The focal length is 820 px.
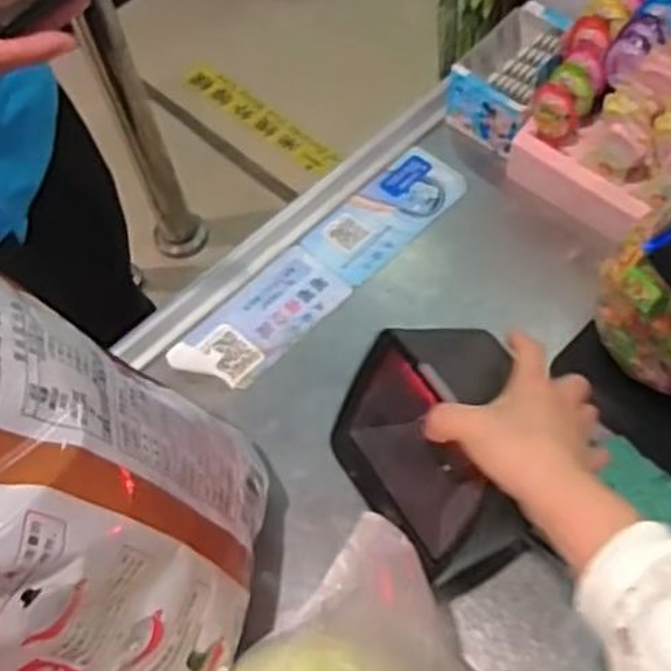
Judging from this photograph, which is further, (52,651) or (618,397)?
(618,397)

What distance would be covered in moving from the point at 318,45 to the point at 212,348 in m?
1.765

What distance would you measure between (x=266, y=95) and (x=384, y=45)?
353 millimetres

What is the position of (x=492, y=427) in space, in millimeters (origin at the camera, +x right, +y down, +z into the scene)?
(94, 56, 469)

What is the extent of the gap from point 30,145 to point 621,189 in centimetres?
55.9

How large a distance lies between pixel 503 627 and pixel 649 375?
23.0cm

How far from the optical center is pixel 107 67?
58.65 inches

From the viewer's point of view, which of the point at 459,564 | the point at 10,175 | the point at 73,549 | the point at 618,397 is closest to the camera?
the point at 73,549

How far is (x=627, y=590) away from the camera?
14.33 inches

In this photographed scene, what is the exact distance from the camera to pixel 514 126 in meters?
0.798

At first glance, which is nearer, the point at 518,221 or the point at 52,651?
the point at 52,651

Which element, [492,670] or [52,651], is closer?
[52,651]

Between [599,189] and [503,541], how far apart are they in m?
0.363

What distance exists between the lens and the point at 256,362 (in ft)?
2.422

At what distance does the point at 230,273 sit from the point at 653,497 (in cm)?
42.9

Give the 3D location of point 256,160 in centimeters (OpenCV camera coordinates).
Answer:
(-18.3, -42.1, 210.1)

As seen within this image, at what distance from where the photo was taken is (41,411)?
413 millimetres

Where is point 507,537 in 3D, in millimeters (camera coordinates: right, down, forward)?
(130, 152, 587)

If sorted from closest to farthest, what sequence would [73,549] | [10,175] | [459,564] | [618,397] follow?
1. [73,549]
2. [459,564]
3. [618,397]
4. [10,175]

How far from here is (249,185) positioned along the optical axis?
2113 millimetres

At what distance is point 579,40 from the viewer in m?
0.751

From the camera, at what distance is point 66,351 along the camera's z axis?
450 mm

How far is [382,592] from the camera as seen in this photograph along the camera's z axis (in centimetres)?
46.9
